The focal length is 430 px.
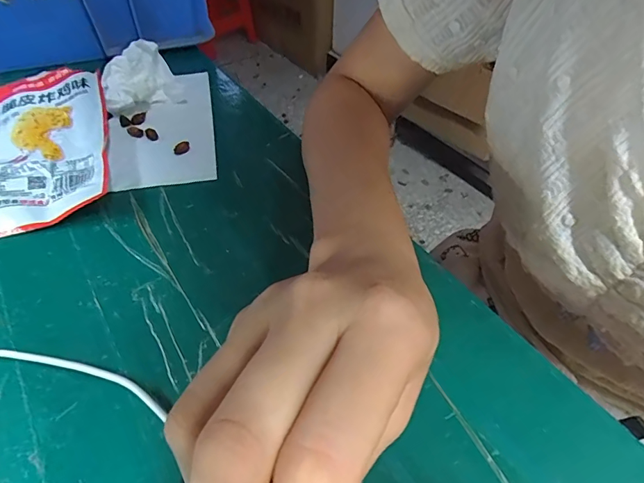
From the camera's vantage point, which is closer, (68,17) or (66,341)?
(66,341)

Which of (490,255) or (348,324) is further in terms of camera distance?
(490,255)

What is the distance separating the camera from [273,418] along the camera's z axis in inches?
3.50

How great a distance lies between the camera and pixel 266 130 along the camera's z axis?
1.184 ft

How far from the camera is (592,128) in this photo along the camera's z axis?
204 millimetres

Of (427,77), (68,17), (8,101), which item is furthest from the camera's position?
(68,17)

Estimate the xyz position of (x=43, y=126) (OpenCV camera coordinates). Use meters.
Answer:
(-0.229, -0.095, 0.337)

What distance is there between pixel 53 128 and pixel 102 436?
256 mm

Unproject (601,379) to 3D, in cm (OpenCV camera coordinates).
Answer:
(19.3, 9.6, 30.6)

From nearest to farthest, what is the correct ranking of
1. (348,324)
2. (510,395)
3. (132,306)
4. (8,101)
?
(348,324)
(510,395)
(132,306)
(8,101)

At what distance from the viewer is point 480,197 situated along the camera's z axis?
133.5cm

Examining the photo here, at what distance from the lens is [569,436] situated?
0.205 metres

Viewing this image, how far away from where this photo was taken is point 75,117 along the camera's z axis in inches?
13.53

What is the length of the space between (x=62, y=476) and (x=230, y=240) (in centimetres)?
15.1

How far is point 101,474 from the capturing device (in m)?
0.183

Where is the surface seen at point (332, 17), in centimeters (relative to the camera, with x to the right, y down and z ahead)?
(3.7, -85.0, 161.0)

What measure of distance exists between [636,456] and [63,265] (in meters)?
0.319

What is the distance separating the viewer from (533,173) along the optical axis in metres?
0.230

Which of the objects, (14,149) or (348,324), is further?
(14,149)

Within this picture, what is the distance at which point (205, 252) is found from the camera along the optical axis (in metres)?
0.270

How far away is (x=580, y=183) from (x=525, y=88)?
58 mm

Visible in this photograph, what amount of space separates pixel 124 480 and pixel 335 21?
5.688 feet

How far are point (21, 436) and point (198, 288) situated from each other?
0.109 m
